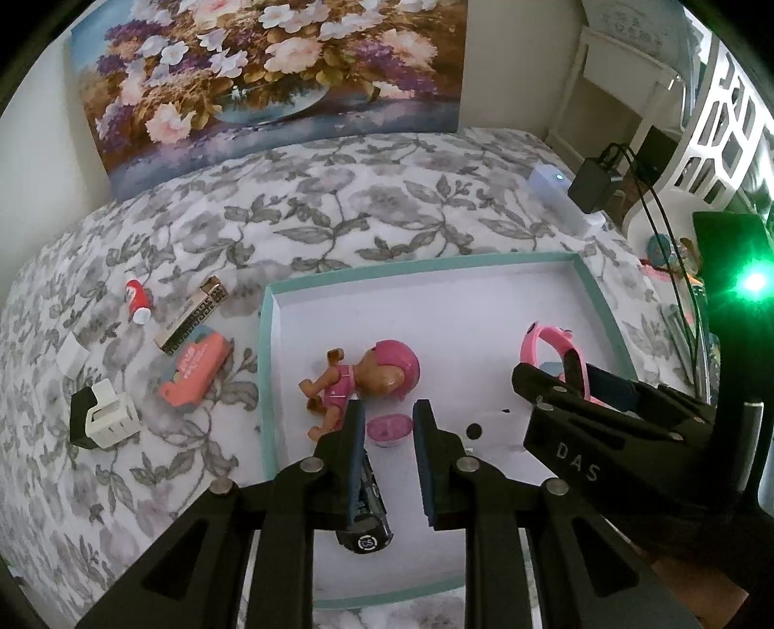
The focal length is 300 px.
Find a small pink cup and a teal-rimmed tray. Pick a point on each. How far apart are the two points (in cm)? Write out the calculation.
Small pink cup: at (389, 428), depth ≈ 18.0 cm
Teal-rimmed tray: at (264, 368), depth ≈ 19.0 cm
Difference across the image ≈ 9.2 cm
Depth difference = 19.0 - 18.0 = 1.0 cm
Straight-line distance = √(difference across the image² + depth difference²) = √(9.2² + 1.0²) = 9.3 cm
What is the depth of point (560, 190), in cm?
30.2
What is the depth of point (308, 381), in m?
0.18
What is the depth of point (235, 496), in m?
0.06
